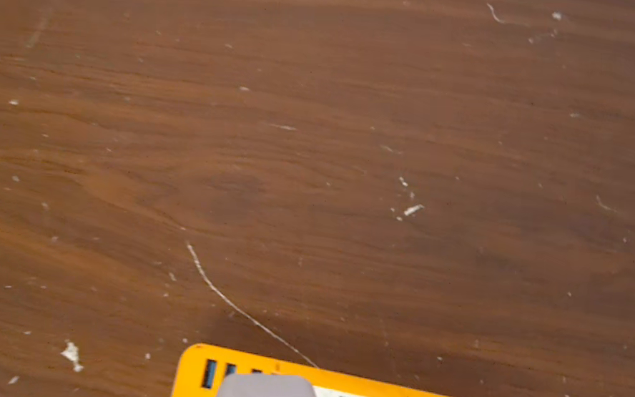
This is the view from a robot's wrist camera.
Depth reading at the spot at [512, 377] (m)? Reply in plain English.

The distance between the lens and the spot at [512, 377] is 0.243 m.

how far away is the spot at [69, 144] from the camera in this shot
Answer in m. Reply in plain English.

From where the picture was taken, the spot at [69, 144] is about 0.298 m away.

In this picture, how far from the camera is the spot at [41, 61] (m)? Reply in plain English.

The camera sees the spot at [41, 61] at a depth of 0.326 m.

